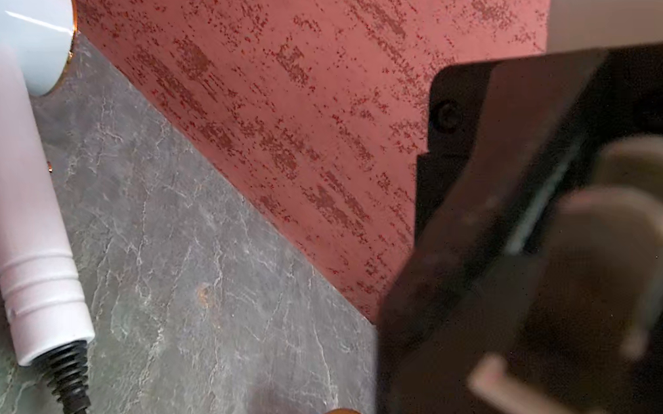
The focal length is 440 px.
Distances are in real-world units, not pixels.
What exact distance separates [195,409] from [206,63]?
0.32 m

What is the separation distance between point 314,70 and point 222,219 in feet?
0.56

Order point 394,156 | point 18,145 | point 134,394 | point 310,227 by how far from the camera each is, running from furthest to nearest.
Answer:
1. point 310,227
2. point 394,156
3. point 134,394
4. point 18,145

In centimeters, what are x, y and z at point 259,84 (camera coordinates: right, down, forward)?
(-7.8, -11.9, 45.7)

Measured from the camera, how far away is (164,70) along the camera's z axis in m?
0.45

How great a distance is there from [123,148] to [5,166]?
0.14 metres

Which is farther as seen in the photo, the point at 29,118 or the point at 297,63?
the point at 297,63

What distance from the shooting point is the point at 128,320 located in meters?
0.26

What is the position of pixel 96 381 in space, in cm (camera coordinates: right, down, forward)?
(-12.8, 8.8, 22.2)

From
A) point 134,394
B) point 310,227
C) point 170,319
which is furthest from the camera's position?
point 310,227

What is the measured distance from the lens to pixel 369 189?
509mm

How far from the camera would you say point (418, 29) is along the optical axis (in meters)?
0.43

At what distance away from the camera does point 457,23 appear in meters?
0.43

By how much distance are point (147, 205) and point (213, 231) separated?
2.56 inches

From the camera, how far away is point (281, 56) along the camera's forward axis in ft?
1.45

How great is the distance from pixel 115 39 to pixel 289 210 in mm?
256

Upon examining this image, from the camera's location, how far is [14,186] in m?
0.20

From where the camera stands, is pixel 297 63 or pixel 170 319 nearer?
pixel 170 319

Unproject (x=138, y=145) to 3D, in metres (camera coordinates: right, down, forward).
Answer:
(-0.163, -0.048, 0.352)

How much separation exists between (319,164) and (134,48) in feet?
0.75

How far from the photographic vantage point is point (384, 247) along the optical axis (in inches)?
21.38

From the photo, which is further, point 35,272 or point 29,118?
point 29,118

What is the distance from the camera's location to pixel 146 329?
0.27 m
